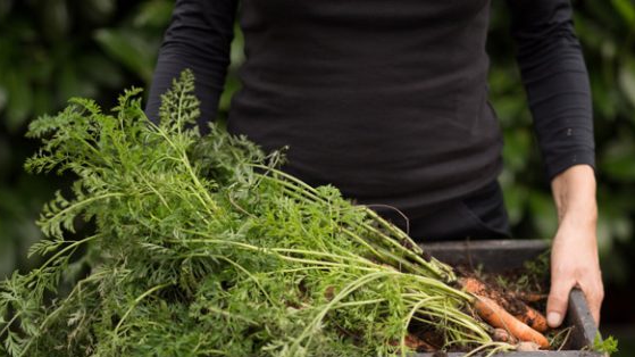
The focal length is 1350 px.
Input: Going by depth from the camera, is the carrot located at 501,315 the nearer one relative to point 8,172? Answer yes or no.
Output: Yes
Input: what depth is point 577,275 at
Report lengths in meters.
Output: About 1.367 meters
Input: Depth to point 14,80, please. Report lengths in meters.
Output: About 2.327 meters
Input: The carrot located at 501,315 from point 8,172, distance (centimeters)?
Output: About 143.6 centimeters
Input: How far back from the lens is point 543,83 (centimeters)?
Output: About 151.3 centimeters
